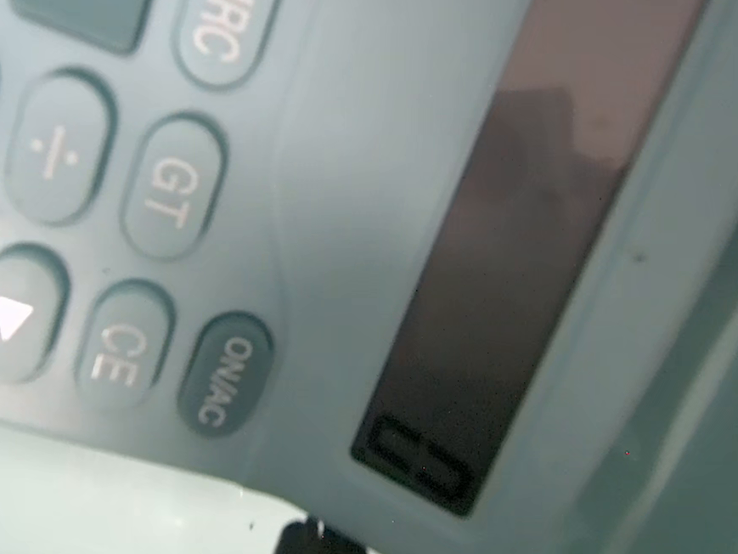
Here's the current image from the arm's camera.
Q: Depth to the spot at pixel (459, 515), please. Roughly is fine. Don't use digits.
A: Nine centimetres.
Q: Depth to the blue calculator at pixel (65, 81), please. Roughly is fine. Don't use digits.
A: Six centimetres.
Q: Depth to the spot at pixel (283, 485), please. Roughly is fine. Don't use digits.
A: Nine centimetres.
Q: Depth to the spot at pixel (447, 450), please. Roughly is fine. Don't use digits.
A: Nine centimetres.
Q: Depth to the spot at pixel (170, 273), please. Roughly is fine. Don't use digits.
A: Eight centimetres.
Q: Depth to the spot at pixel (542, 86), please. Roughly is fine. Don't use digits.
A: Seven centimetres.
Q: Estimate the camera's range to the spot at pixel (378, 189). Roughly is fine. Don't use digits.
A: Eight centimetres.
